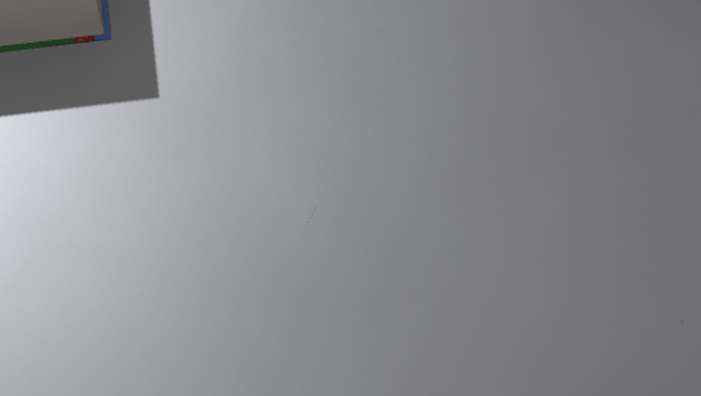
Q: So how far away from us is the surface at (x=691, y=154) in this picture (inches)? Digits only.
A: 21.9
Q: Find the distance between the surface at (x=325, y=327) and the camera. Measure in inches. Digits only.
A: 21.1
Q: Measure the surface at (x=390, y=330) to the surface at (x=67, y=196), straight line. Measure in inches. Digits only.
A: 3.8
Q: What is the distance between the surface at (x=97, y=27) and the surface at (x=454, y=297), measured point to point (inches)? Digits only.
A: 5.0
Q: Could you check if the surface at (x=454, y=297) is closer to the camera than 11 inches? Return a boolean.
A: false
